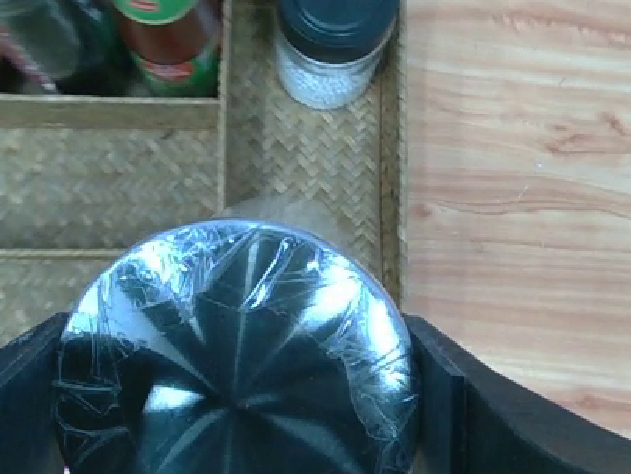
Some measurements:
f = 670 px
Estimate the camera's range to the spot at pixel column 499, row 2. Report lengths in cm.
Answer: I'd say 45.8 cm.
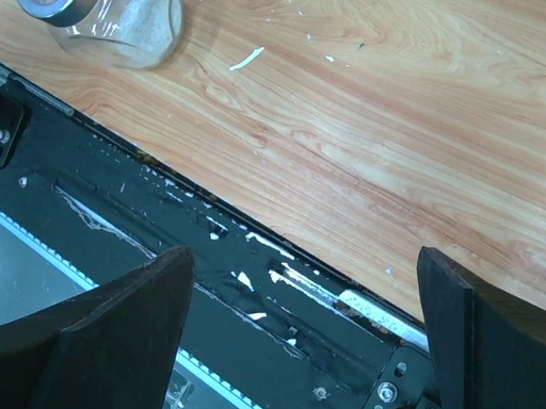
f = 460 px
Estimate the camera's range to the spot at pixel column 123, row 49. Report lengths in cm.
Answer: I'd say 36.6 cm.
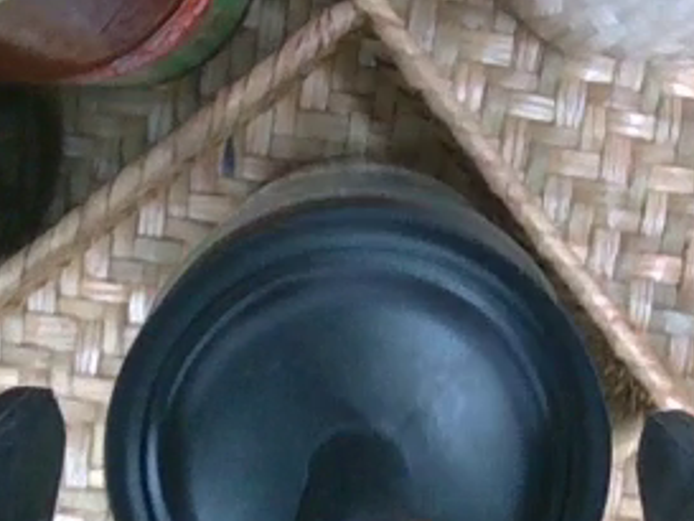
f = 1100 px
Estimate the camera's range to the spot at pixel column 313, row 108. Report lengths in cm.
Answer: I'd say 23.3 cm.
